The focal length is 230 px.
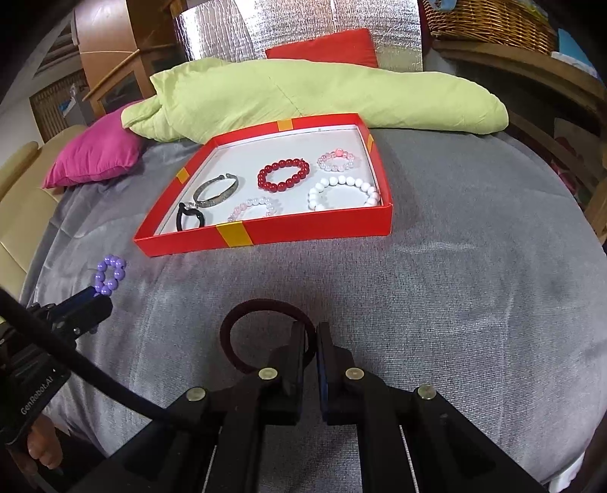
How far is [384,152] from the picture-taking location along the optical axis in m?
0.278

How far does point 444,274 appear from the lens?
5.96 inches

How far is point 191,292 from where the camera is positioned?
0.594 ft

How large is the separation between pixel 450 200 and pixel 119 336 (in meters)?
0.361

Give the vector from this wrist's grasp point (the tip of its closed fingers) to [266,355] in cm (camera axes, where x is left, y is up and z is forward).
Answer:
(2.7, -2.0, 1.1)

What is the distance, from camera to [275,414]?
0.225 ft

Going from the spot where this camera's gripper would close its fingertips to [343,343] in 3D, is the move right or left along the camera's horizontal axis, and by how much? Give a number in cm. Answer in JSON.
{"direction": "right", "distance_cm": 2.1}

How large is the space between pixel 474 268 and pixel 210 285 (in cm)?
21.4

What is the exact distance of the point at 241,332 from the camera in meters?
0.153

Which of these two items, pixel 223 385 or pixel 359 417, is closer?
pixel 359 417

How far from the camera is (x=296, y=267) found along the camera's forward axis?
0.178 metres

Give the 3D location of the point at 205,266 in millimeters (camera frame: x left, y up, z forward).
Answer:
(92, 0, 197)

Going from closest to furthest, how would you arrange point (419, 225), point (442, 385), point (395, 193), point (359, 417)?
point (359, 417) < point (442, 385) < point (419, 225) < point (395, 193)

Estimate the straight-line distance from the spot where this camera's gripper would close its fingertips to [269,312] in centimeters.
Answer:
4.0

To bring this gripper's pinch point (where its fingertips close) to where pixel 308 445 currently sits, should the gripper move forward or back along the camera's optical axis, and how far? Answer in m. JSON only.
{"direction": "back", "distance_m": 0.025}

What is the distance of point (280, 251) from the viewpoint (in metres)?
0.191

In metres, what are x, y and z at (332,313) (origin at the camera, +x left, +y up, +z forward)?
(-0.017, -0.030, 0.150)

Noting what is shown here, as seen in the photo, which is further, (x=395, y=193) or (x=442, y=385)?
(x=395, y=193)

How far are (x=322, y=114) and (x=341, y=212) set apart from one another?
28.9 cm

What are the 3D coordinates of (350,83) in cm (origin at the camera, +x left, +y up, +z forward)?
(-7.5, 32.2, 30.9)

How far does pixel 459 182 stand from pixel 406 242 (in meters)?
0.137

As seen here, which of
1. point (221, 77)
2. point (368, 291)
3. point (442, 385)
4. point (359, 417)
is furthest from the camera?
point (221, 77)

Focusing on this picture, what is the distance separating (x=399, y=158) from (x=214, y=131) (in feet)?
1.164

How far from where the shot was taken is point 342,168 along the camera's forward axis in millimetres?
246

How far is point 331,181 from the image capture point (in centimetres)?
22.3

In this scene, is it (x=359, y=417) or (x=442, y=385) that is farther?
(x=442, y=385)

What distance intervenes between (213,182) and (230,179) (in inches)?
1.17
